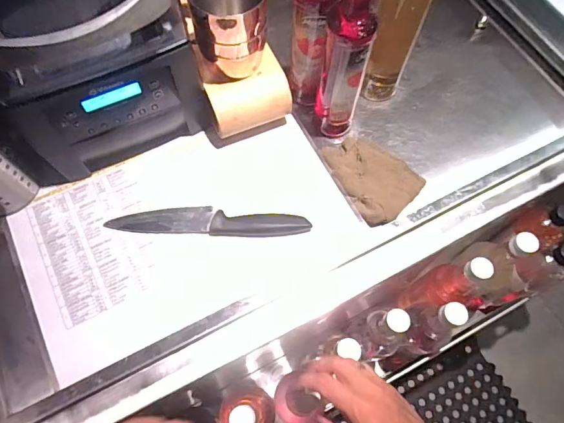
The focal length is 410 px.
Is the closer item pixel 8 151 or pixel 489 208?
pixel 8 151

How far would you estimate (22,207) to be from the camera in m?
0.541

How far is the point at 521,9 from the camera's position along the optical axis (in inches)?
28.70

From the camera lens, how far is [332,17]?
45.7cm

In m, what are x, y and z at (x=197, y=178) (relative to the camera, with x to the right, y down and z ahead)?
(-0.118, -0.045, 0.575)

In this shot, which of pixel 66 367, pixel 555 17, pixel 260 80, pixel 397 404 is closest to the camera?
pixel 397 404

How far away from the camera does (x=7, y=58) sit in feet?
1.258

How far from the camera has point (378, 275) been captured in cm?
53.3

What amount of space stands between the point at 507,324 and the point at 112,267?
4.652 feet

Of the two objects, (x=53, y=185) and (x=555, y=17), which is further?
(x=555, y=17)

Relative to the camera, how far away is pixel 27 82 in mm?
411

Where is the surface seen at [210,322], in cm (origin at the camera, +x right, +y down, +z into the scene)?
(-8.5, 13.1, 48.8)

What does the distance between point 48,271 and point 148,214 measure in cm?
13.7

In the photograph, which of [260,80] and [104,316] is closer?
[104,316]

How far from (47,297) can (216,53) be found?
0.360 metres

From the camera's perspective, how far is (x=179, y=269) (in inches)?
20.31

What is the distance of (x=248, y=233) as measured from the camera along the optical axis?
52.8 cm

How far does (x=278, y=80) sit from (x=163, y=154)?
0.620 feet

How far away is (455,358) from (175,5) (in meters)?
1.285

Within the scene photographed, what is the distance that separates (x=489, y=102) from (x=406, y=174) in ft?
0.711

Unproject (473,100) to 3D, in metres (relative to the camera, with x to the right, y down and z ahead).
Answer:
(0.310, -0.179, 0.669)

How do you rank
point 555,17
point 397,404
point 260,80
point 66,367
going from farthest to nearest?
point 555,17, point 260,80, point 66,367, point 397,404

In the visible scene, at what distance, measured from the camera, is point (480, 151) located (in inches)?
24.75
